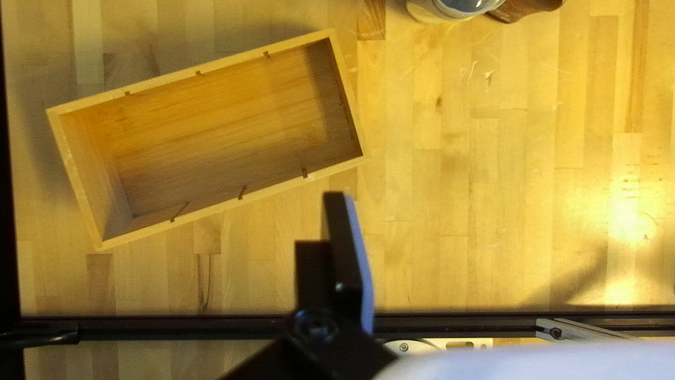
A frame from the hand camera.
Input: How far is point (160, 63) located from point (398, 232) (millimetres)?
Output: 297
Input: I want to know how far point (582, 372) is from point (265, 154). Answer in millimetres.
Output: 531
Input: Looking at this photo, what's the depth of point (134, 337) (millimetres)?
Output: 606
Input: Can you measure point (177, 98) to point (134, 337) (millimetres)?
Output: 250
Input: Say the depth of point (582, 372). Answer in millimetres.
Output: 81
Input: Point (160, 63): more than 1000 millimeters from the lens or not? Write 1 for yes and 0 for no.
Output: 0
